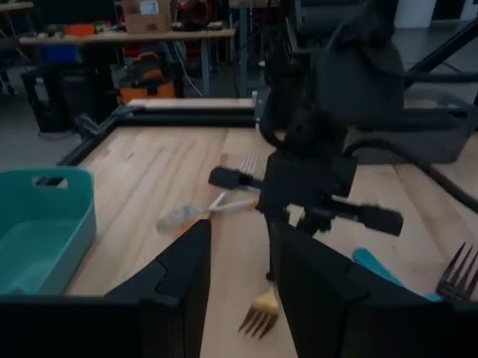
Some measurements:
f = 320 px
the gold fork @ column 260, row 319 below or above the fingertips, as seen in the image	below
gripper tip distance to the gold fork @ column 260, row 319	20.8 cm
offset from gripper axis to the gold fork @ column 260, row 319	right: 2.8 cm and down: 15.9 cm
